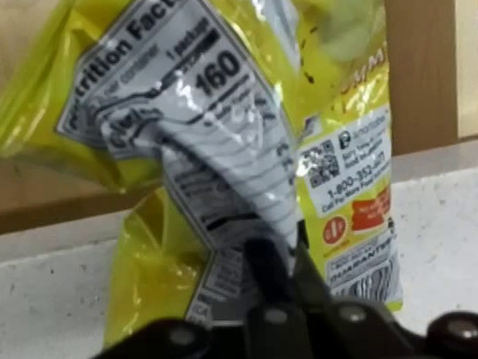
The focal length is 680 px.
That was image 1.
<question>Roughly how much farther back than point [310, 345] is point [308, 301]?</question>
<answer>2.1 centimeters</answer>
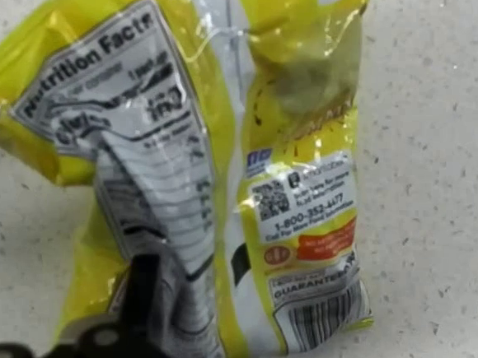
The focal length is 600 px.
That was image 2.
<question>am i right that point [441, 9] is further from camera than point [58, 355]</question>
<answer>Yes</answer>
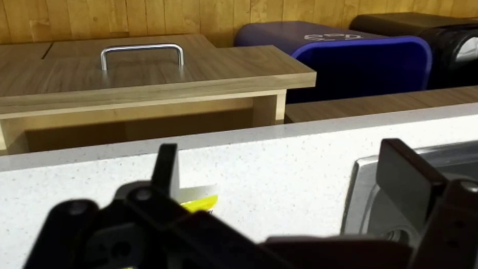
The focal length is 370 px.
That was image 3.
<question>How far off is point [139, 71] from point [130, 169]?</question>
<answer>13.1 centimeters</answer>
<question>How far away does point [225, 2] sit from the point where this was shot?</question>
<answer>117.2 centimeters</answer>
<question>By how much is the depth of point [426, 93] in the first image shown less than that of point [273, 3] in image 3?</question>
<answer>82.3 centimeters</answer>
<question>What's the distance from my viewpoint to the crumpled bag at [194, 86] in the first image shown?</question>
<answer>13.7 centimeters</answer>
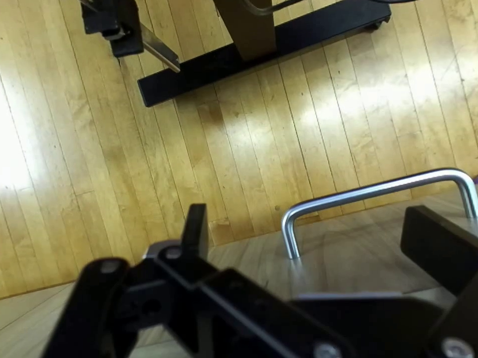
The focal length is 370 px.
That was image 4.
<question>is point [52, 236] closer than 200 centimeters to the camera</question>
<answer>Yes</answer>
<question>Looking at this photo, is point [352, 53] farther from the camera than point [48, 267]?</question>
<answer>No</answer>
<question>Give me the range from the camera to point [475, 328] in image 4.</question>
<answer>7.6 centimeters</answer>
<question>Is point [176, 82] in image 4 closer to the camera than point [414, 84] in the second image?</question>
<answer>No</answer>
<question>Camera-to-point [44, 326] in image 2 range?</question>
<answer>22.3 centimeters</answer>
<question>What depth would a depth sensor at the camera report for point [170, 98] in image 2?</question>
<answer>13.9 centimeters</answer>
